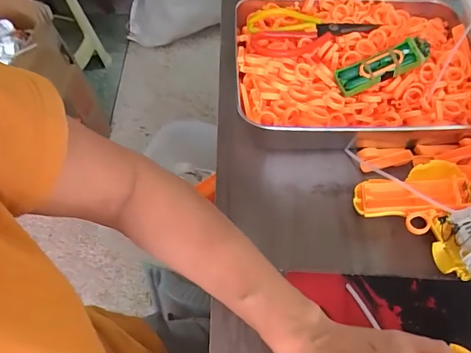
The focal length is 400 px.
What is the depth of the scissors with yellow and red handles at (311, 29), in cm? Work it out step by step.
Edge pixels: (245, 26), (379, 26)
Actual span: about 16.9 cm
Span in pixels = 379 - 245 = 134 px
Depth = focal length * actual span / span in pixels = 400 * 16.9 / 134 = 50.4 cm
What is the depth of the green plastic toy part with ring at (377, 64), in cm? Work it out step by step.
Edge pixels: (337, 86), (429, 44)
Actual span: about 11.9 cm
Span in pixels = sqrt((429 - 337)^2 + (86 - 44)^2) = 101 px
Depth = focal length * actual span / span in pixels = 400 * 11.9 / 101 = 47.1 cm
